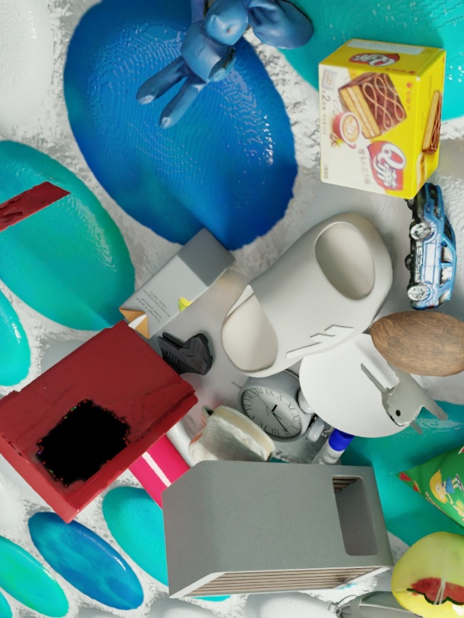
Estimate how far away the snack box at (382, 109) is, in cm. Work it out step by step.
Edges: (382, 41), (382, 194)
Real size ≈ 12.2 cm
Apparent size = 194 − 41 = 153 px
Focal length ≈ 790 px
Distance = focal length × real size / apparent size = 790 × 12.2 / 153 = 63.0 cm
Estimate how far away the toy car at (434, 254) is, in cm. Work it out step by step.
Edges: (430, 182), (430, 308)
Real size ≈ 11.0 cm
Apparent size = 308 − 182 = 126 px
Distance = focal length × real size / apparent size = 790 × 11.0 / 126 = 69.0 cm
